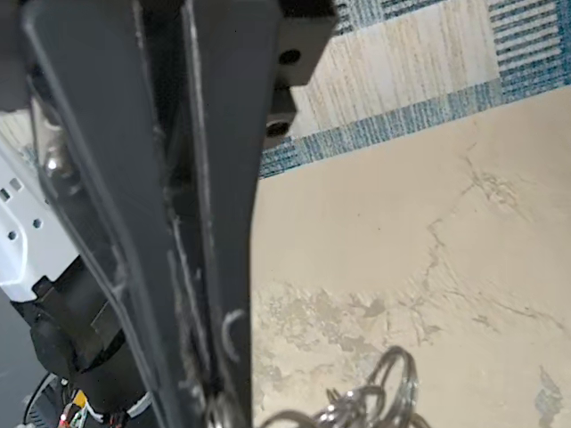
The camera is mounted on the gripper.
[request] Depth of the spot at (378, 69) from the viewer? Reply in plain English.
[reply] The camera is separated from the spot at (378, 69) by 71.2 cm.
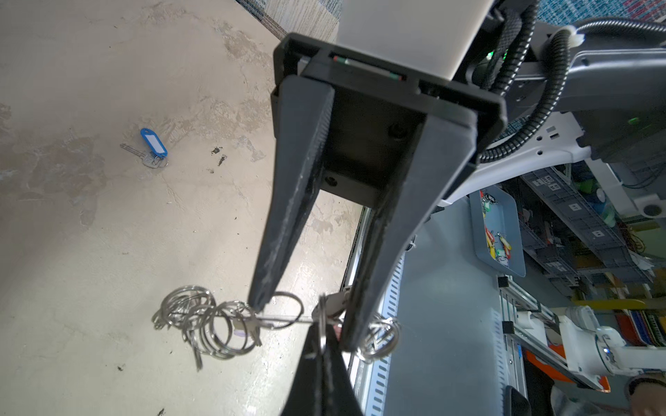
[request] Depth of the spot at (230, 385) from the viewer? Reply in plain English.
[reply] The camera is separated from the spot at (230, 385) by 30.4 cm.
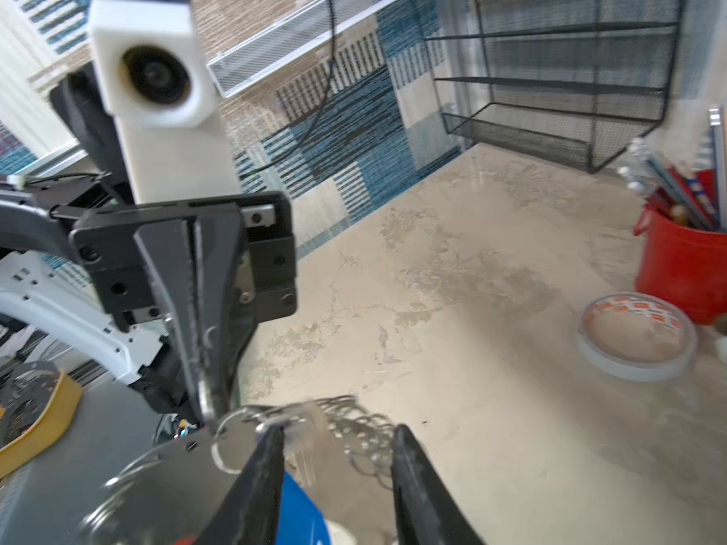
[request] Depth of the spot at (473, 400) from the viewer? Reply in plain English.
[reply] The camera is separated from the spot at (473, 400) by 37.4 cm.
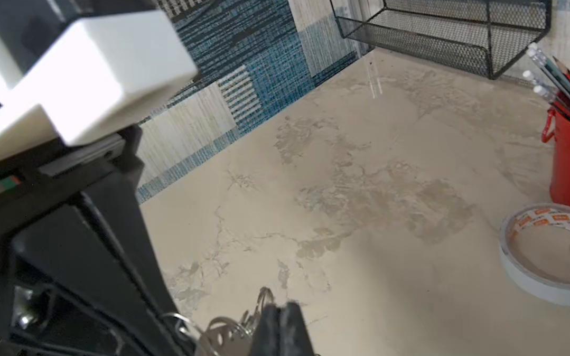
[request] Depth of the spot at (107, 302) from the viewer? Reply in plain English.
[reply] The camera is separated from the spot at (107, 302) by 13.0 cm.
